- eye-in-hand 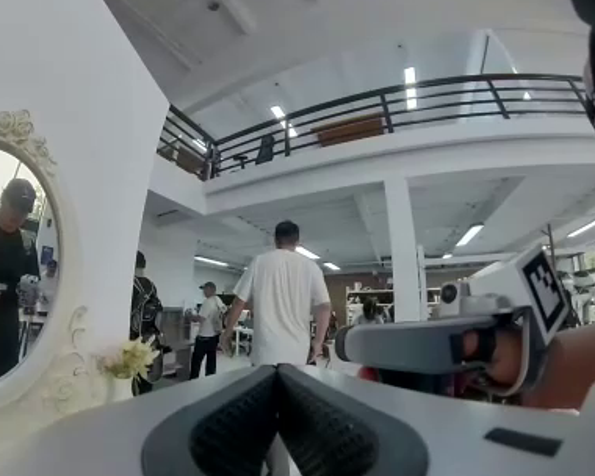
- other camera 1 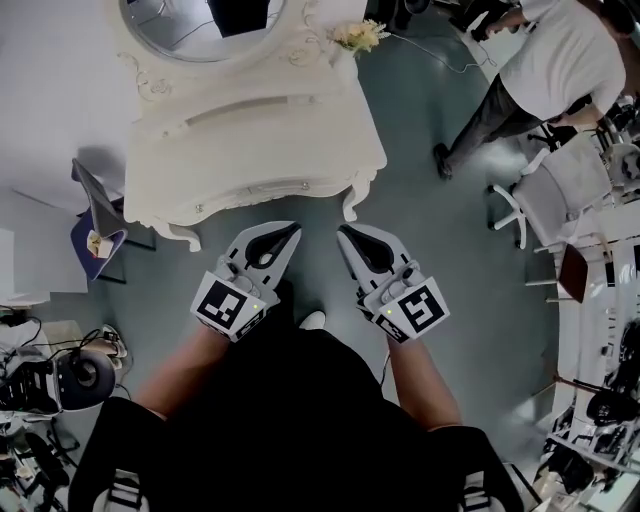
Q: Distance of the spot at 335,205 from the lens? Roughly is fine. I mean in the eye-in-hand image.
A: About 3.2 meters.
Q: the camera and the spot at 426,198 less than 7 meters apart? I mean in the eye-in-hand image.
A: Yes.
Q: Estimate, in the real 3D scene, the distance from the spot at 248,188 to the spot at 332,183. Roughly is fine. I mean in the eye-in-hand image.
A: About 1.1 meters, straight-line.
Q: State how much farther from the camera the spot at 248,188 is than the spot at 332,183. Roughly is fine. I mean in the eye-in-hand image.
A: 0.5 meters behind.
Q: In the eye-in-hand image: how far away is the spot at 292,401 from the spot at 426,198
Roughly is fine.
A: That's roughly 3.5 meters.
